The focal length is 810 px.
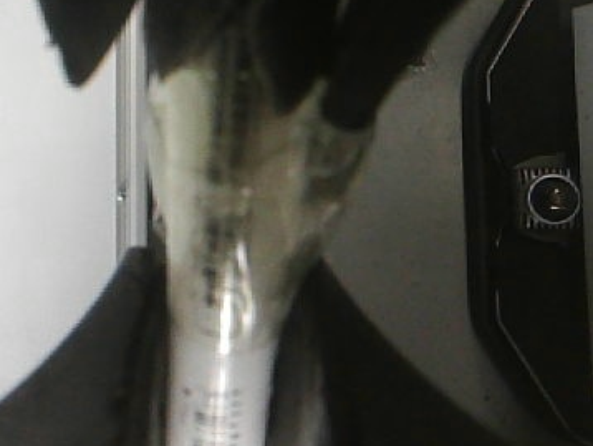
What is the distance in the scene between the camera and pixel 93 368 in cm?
8.0

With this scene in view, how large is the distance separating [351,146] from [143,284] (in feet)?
0.099

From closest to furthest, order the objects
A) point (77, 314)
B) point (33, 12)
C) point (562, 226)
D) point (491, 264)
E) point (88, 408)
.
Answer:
1. point (88, 408)
2. point (33, 12)
3. point (77, 314)
4. point (562, 226)
5. point (491, 264)

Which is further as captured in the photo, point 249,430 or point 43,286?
point 43,286

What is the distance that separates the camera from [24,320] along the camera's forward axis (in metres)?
0.332

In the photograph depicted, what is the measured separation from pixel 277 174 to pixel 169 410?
36 millimetres

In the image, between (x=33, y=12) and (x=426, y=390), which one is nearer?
(x=426, y=390)

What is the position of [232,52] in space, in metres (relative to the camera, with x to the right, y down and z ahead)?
(-0.006, -0.015, 0.071)

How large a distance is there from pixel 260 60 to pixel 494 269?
2.942 ft

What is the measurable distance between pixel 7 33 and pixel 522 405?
83.1cm

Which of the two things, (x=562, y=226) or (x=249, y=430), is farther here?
(x=562, y=226)

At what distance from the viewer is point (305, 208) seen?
0.085 meters

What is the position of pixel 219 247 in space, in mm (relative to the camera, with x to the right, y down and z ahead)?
(-8, 3, 85)

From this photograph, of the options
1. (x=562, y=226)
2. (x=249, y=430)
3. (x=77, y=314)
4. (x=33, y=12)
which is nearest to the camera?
(x=249, y=430)

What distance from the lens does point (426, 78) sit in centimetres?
100.5

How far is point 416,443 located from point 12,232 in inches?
11.13

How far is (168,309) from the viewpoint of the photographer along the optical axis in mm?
95

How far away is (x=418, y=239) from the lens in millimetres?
1013

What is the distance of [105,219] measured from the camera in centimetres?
36.5

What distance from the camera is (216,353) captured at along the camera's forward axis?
0.093 metres

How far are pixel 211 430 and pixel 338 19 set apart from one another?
0.172ft

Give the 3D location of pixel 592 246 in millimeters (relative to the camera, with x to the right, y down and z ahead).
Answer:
(279, 20, 811)

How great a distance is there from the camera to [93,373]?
78mm
